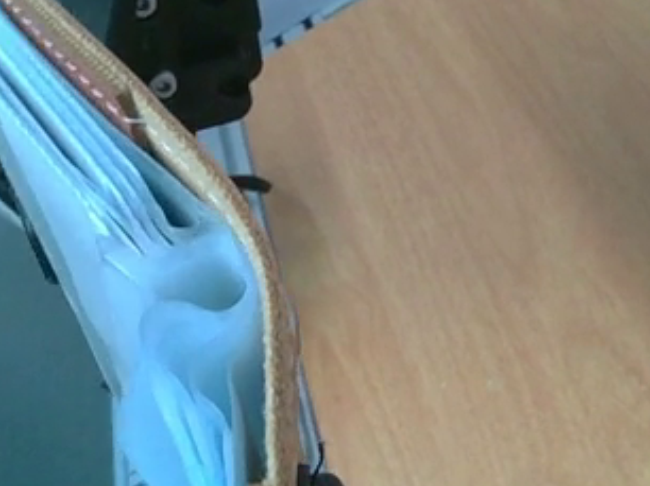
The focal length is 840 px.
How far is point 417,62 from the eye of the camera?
1.959 ft

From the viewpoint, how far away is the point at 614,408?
395mm

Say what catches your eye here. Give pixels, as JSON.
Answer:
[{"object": "card holder", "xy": [194, 323]}]

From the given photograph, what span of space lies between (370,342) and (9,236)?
1.274 feet

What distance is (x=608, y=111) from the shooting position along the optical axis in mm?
493

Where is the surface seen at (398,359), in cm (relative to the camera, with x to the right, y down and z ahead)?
(3.9, 6.4, 46.4)

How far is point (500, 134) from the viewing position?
521 mm

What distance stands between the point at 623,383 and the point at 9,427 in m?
0.41

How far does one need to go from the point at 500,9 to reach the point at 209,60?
0.43m

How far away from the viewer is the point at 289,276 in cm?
53.7

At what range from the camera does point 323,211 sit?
1.828ft

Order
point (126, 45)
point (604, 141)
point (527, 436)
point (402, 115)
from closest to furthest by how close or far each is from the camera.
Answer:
point (126, 45)
point (527, 436)
point (604, 141)
point (402, 115)

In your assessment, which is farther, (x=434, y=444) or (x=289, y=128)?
(x=289, y=128)

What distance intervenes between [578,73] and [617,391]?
212mm

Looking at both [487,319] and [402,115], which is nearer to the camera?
[487,319]

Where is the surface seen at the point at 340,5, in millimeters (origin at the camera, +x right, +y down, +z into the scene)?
(14, -216, 757)

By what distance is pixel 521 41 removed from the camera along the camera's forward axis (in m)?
0.56

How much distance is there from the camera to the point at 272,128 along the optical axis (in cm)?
63.2
